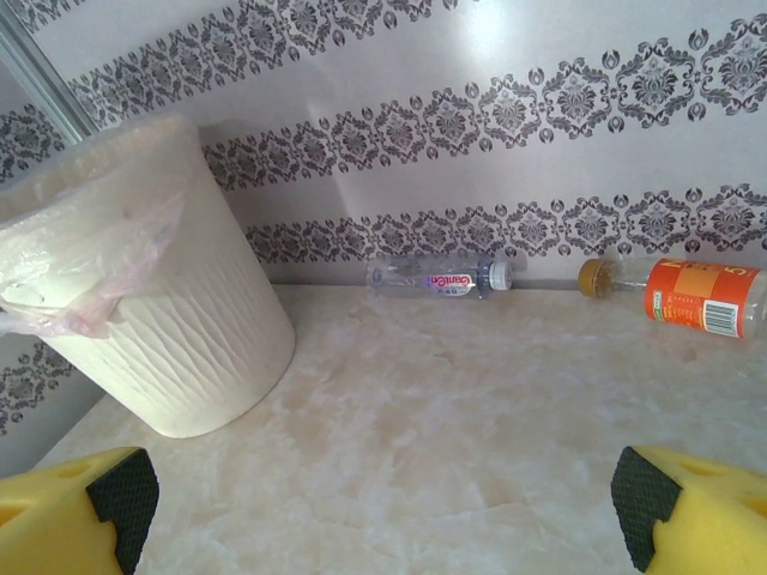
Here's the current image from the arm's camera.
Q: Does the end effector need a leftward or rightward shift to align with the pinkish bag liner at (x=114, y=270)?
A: Relative to the gripper, the pinkish bag liner at (x=114, y=270) is on the left.
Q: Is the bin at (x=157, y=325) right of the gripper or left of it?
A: Aligning the TCP with the bin at (x=157, y=325) requires a shift to the left.
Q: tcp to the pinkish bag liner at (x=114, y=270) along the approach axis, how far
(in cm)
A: Depth-wise, along the approach, the pinkish bag liner at (x=114, y=270) lies in front of the fingers by 30.1 centimetres.
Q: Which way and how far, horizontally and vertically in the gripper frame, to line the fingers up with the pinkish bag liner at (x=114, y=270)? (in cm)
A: To line the gripper up with the pinkish bag liner at (x=114, y=270) in its own frame, it should move 23.0 centimetres left and 8.4 centimetres down.
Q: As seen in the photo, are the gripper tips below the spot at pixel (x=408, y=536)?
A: No.
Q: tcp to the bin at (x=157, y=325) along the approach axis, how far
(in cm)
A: In the gripper's forward direction, the gap from the tips to the bin at (x=157, y=325) measures 32.8 centimetres.
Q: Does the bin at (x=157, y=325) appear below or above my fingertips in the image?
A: In the image, the bin at (x=157, y=325) is above the fingertips.
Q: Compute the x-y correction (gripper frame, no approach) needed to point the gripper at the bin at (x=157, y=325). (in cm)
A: The alignment correction needed for the bin at (x=157, y=325) in the gripper frame is 21.9 centimetres left and 15.4 centimetres down.
